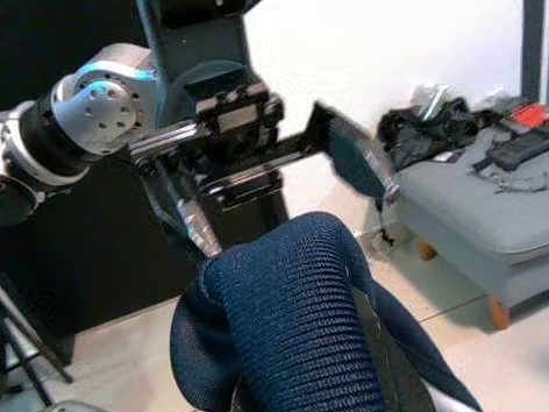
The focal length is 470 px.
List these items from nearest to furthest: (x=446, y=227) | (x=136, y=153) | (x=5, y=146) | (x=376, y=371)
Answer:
(x=376, y=371), (x=136, y=153), (x=5, y=146), (x=446, y=227)

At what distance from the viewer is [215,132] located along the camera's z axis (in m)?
0.224

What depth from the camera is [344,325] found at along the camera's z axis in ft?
0.234

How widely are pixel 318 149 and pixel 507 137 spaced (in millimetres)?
1022

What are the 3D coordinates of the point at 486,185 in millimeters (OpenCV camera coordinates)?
(454, -44, 1005)

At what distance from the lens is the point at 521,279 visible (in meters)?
0.949

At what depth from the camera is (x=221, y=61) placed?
239mm

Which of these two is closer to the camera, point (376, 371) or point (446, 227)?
point (376, 371)

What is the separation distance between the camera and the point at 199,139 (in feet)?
0.728

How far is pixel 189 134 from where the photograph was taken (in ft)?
0.720

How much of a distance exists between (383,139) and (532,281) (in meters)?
0.500

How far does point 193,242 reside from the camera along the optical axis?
0.192 meters

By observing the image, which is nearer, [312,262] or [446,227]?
[312,262]

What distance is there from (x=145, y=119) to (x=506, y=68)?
4.029 feet

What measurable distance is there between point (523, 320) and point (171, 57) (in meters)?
1.123

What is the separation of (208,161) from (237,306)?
0.175 m

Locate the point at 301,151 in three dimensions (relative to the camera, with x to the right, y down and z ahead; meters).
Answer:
(0.014, -0.029, 0.255)

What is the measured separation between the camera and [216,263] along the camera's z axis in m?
0.090

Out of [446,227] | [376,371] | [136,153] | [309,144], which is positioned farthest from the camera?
[446,227]

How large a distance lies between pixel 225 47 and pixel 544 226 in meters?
0.855

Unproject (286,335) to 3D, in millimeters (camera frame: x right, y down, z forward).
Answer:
(2, 20, 71)

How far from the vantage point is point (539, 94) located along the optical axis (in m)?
1.316

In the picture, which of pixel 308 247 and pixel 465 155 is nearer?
pixel 308 247
